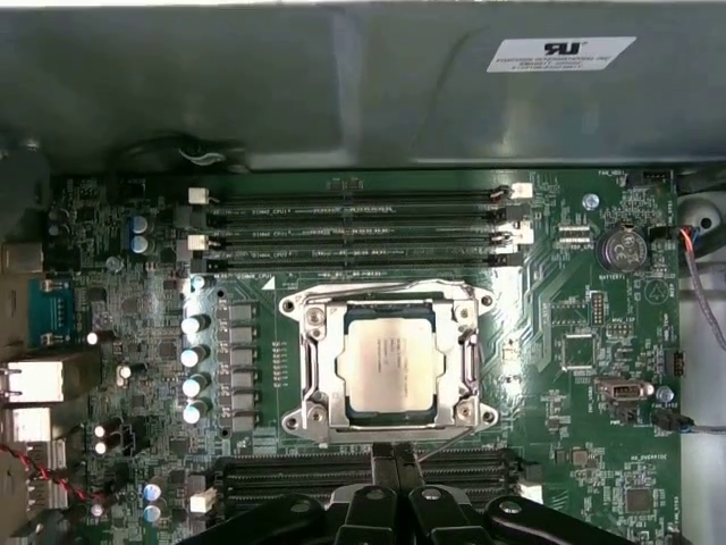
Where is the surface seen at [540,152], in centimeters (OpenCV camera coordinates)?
(7.8, -5.5, 19.6)

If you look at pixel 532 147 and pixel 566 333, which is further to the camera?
pixel 566 333

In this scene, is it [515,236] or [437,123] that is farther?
[515,236]

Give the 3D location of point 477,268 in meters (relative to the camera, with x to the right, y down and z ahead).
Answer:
(0.055, -0.005, 0.214)

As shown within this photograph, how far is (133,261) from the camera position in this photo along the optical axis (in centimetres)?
21.1

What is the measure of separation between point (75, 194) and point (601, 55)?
0.220 meters

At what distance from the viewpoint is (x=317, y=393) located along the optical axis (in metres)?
0.210

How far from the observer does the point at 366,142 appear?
180 millimetres

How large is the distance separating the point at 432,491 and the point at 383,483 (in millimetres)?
17

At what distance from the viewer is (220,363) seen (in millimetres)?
212

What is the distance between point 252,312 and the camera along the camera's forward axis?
0.677ft

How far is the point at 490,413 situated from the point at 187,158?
0.597 ft

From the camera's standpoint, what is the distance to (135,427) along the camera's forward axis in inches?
7.95

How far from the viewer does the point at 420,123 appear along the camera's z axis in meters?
0.157

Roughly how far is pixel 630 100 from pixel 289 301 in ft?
0.507

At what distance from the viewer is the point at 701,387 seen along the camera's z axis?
23.2 cm

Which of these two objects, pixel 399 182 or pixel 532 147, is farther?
pixel 399 182
